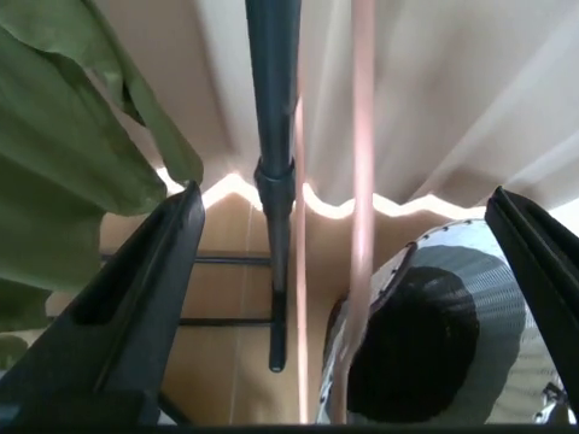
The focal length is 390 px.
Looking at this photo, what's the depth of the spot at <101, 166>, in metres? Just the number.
0.513
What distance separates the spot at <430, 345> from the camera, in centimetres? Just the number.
94.0
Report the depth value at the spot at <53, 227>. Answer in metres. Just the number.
0.536
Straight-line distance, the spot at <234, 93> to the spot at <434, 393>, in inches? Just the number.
31.8
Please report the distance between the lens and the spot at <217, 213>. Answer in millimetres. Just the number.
1017
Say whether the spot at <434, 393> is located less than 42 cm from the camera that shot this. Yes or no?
No
